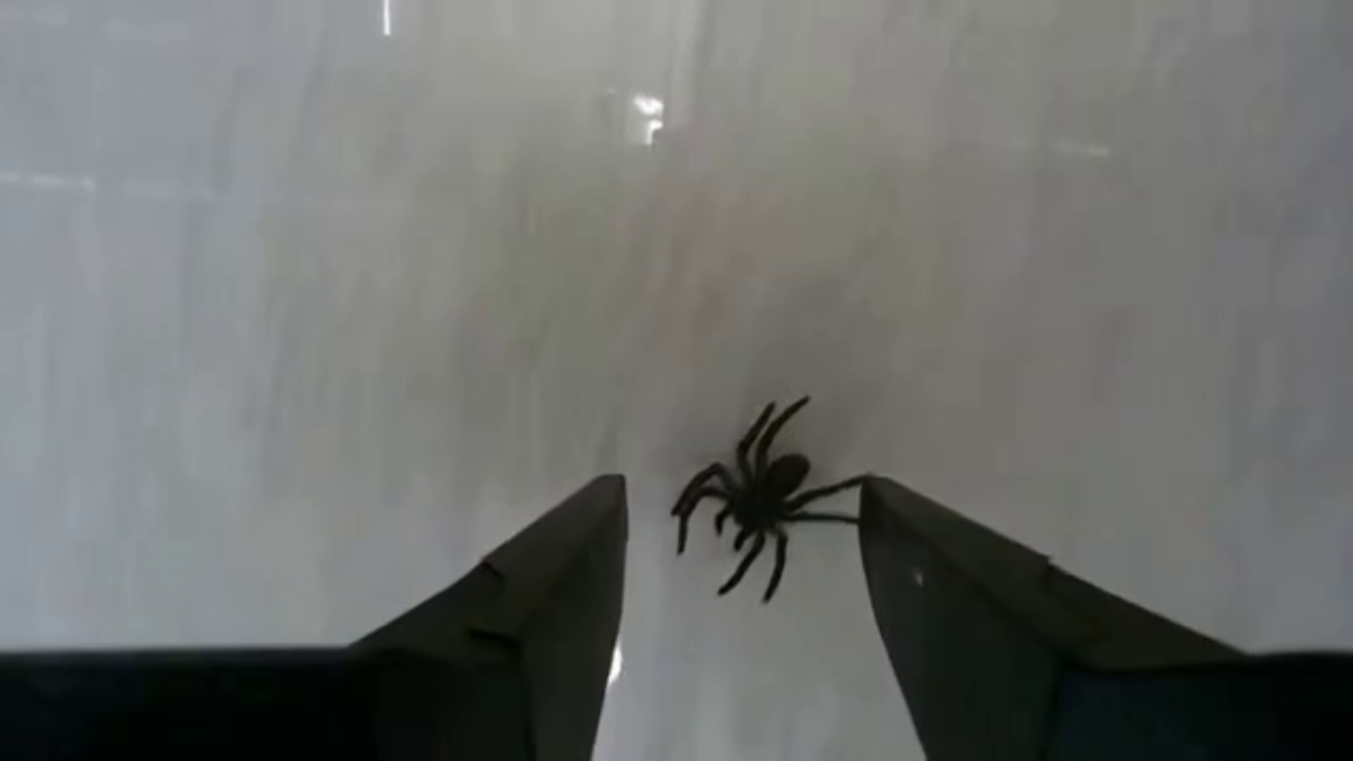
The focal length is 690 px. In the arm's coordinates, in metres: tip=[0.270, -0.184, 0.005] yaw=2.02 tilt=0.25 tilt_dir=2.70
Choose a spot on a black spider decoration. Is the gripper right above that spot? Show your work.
Black spider decoration: pixel (766, 497)
Spot straight below the gripper: (731, 488)
Gap right in the image ≈ 0.007 m
Gap up in the image ≈ -0.002 m
Image right, in the arm's axes = (cos(yaw), sin(yaw)) = (cos(2.02), sin(2.02)) = (-0.434, 0.901)
Image up, in the arm's axes = (-sin(yaw), cos(yaw)) = (-0.901, -0.434)
Move = gap right * image right + gap up * image up = 0.007 * (-0.434, 0.901) + (-0.002) * (-0.901, -0.434) = (-0.001, 0.007) m
Target = tip + move = (0.270, -0.184) + (-0.001, 0.007) = (0.269, -0.177) m
Length of the move = sqrt((-0.001)^2 + 0.007^2) = 0.007 m
Lined up (within 0.02 m)? 0.007 < 0.02, so yes
